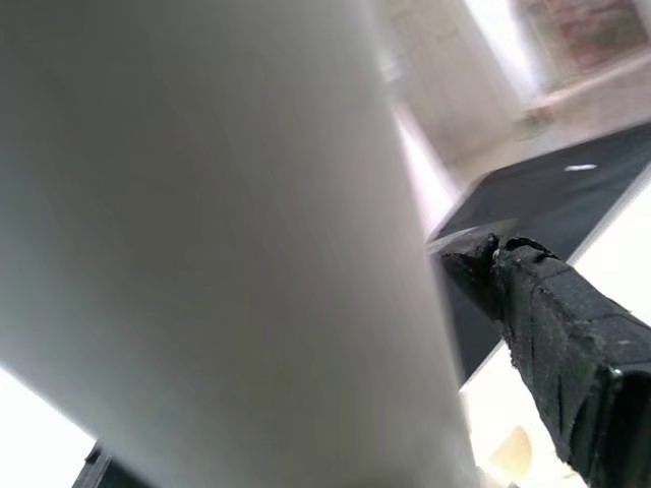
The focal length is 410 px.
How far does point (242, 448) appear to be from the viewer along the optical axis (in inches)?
2.62

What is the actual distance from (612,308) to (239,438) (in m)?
0.062

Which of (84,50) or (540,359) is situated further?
(540,359)

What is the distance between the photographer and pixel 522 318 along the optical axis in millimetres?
76

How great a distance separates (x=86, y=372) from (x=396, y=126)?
0.060m

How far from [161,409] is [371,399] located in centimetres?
3.2

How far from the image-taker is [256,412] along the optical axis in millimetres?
63

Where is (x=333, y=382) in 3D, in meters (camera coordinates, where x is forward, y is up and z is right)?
(0.062, -0.021, 0.001)

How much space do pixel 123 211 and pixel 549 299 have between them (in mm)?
65

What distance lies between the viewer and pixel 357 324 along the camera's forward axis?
0.059 m

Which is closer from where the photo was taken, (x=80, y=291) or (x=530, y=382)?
(x=80, y=291)

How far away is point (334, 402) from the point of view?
2.50 inches

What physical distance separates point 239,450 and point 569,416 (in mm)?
52

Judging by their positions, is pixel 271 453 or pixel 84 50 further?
pixel 271 453

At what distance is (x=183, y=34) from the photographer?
0.046 meters

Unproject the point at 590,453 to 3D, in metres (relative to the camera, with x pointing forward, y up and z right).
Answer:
(0.061, -0.031, 0.039)

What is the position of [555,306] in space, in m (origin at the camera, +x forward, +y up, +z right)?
(0.066, -0.011, 0.037)

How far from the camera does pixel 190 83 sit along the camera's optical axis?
0.047 meters

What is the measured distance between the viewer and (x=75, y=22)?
44 mm

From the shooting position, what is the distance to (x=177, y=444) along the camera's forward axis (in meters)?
0.067

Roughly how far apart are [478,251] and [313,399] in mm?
52
